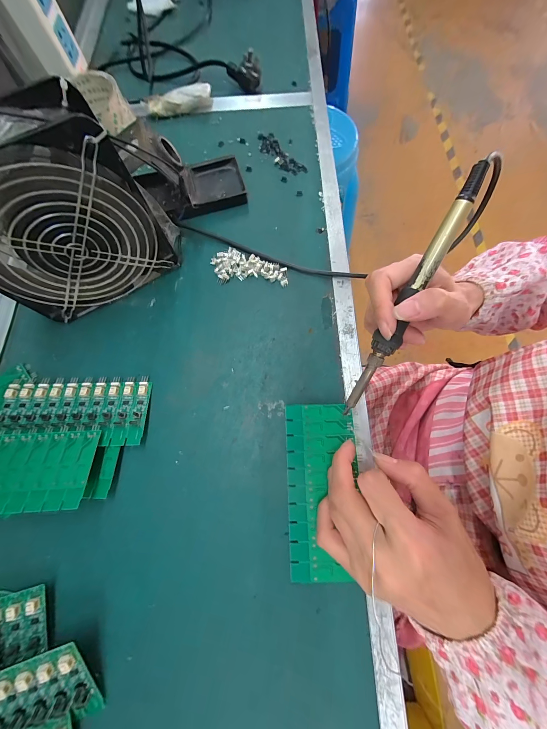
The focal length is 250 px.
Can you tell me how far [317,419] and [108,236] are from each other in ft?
0.825

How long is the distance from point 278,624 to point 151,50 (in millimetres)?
795

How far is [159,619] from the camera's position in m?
0.205

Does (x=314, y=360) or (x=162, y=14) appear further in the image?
(x=162, y=14)

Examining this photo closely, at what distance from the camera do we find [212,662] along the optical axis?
0.196m

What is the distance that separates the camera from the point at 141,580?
0.211 m

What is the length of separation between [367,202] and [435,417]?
51.83 inches

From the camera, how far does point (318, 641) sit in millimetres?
197

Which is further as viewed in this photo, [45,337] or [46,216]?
[45,337]

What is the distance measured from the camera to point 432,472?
12.16 inches

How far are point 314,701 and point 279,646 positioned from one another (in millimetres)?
39

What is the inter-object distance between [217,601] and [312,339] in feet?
0.807

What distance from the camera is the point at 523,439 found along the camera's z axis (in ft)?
0.676

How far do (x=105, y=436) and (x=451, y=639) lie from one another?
292mm

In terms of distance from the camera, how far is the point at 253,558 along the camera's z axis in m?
0.218

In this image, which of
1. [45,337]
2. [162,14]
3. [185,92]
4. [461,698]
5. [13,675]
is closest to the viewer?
[461,698]

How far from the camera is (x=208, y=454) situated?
240 millimetres

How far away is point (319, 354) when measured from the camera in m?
0.264

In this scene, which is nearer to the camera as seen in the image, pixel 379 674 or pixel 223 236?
pixel 379 674

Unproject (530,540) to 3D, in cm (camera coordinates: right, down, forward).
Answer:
(18.9, 12.9, 18.7)

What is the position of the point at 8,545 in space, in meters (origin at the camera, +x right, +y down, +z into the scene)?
(-0.233, 0.160, 0.224)

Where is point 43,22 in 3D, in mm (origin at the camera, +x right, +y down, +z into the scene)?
(-268, -398, 296)

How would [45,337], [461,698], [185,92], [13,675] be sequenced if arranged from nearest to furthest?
[461,698] → [13,675] → [45,337] → [185,92]
